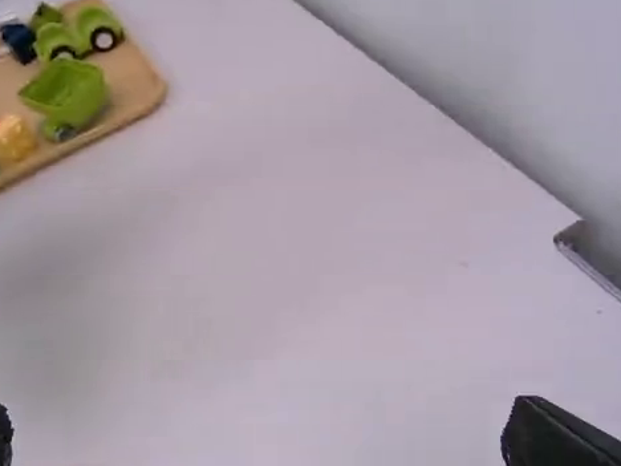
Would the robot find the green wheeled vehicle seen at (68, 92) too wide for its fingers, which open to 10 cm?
no
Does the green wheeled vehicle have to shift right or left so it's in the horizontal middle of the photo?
right
